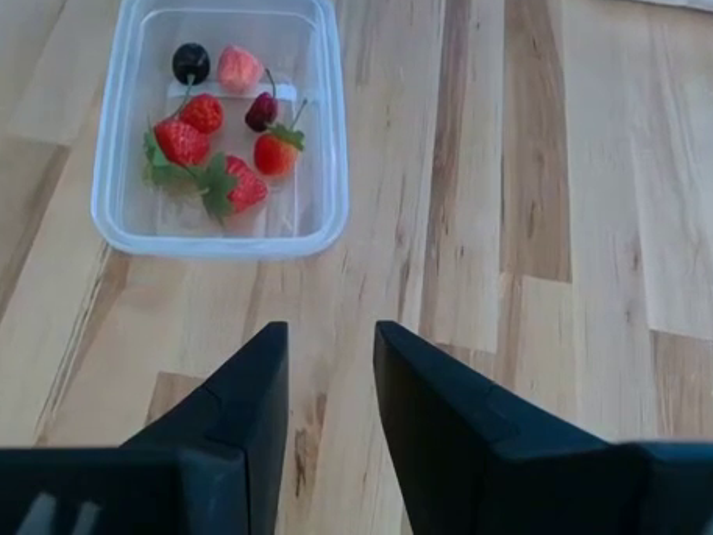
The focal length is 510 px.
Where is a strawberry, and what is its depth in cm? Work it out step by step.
Position in the image: (241, 67)
Opposite edges: (221, 59), (256, 82)
Size in pixels = sqrt((256 - 221)^2 + (82 - 59)^2) = 42 px
True size: about 2.6 cm
Depth = focal length * true size / size in pixels = 510 * 2.6 / 42 = 31.6 cm
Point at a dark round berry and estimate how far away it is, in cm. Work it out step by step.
Position in the image: (192, 64)
Opposite edges: (191, 42), (191, 83)
Size in pixels = 83 - 42 = 41 px
True size: about 2.5 cm
Depth = focal length * true size / size in pixels = 510 * 2.5 / 41 = 31.1 cm
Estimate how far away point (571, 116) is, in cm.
33.1
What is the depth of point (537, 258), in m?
0.297
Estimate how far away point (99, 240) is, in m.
0.285
